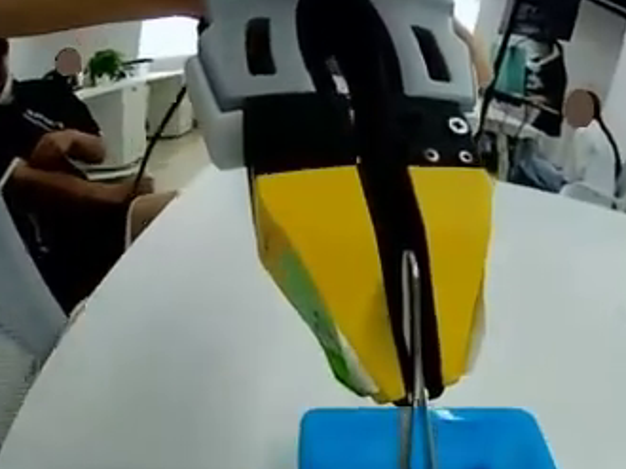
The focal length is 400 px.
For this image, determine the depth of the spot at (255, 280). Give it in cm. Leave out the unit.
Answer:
37.8
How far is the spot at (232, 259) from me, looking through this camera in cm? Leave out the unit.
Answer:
41.1
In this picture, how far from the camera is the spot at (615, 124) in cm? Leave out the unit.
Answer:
317.9
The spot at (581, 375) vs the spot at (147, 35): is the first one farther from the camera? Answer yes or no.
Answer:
no
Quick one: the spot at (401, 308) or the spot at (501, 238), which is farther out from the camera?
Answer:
spot at (501, 238)
